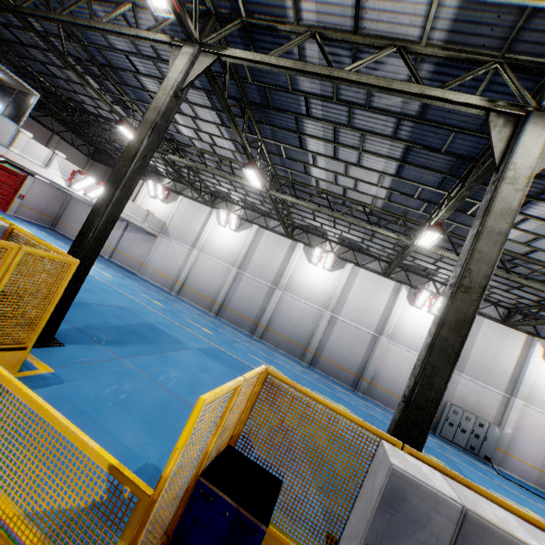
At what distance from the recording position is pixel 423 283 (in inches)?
736

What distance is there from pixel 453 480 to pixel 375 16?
7898 millimetres

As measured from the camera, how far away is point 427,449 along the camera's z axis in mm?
12836

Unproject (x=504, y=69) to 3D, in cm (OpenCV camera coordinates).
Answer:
(435, -381, 511)

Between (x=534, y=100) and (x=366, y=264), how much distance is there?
14729 mm

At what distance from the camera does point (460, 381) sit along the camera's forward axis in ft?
56.1

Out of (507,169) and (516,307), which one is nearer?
(507,169)

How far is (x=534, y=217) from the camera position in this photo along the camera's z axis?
28.6ft

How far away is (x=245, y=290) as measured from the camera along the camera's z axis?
21359 millimetres

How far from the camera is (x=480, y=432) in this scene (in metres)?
15.8

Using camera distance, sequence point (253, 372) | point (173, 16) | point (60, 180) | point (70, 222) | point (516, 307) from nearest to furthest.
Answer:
point (253, 372) < point (173, 16) < point (60, 180) < point (516, 307) < point (70, 222)

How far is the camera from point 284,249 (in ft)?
70.0

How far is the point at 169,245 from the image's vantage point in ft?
77.8

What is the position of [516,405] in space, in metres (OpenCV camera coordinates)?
(14.37, 7.85, 16.05)

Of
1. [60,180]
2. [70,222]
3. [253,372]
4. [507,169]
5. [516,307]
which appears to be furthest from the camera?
[70,222]

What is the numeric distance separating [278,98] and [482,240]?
25.0ft

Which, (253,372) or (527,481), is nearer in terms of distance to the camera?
(253,372)

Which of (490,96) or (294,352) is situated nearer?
(490,96)

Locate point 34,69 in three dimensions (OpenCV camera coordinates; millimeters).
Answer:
(-13757, -11739, 15750)

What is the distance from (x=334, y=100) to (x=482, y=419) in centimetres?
1895

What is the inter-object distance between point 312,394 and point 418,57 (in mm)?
7044

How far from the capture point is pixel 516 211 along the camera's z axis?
4.43 m

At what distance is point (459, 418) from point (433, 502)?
58.4ft
